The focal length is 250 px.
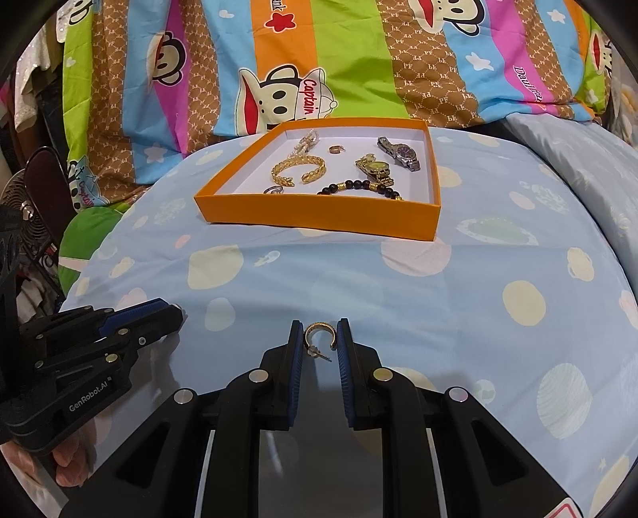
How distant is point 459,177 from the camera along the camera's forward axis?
21.3 cm

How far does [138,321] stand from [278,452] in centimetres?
11.1

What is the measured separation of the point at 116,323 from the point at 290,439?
12.1 cm

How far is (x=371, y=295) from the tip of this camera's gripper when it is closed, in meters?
0.039

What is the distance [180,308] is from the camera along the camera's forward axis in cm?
16.4

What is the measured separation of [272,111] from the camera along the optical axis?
1.361 feet

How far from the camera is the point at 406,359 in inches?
4.54

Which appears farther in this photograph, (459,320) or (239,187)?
(239,187)

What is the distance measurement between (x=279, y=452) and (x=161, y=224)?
0.276 metres

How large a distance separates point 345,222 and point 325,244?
0.070 feet

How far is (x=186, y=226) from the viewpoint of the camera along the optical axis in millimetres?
236

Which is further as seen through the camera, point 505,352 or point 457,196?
point 457,196

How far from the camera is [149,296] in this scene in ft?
0.590

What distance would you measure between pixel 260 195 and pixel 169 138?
1.843ft

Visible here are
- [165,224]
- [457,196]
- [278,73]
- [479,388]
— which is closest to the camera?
[479,388]

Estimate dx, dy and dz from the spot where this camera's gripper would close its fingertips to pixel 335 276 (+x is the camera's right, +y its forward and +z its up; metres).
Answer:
(0.008, 0.028, 0.031)

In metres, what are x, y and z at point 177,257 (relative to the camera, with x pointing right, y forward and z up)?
(-0.135, 0.205, 0.010)

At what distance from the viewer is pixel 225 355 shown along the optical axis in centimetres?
13.4

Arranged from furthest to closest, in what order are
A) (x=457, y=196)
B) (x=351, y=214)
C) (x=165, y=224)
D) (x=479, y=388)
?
(x=165, y=224), (x=457, y=196), (x=351, y=214), (x=479, y=388)

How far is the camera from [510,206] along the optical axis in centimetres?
17.5

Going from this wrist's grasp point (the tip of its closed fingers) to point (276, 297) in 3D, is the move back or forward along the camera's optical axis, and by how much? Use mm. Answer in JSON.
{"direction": "forward", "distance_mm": 26}

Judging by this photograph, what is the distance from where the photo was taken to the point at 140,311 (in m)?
0.130

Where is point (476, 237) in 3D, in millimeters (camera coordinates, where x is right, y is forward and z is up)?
(117, 159, 23)

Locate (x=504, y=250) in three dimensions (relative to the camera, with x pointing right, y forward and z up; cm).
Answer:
(13.6, 14.5, 1.3)

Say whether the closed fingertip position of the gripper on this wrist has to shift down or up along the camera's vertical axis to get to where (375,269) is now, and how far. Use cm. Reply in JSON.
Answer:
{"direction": "up", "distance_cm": 3.5}

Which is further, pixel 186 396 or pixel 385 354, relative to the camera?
pixel 385 354

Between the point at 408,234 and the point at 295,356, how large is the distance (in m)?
0.117
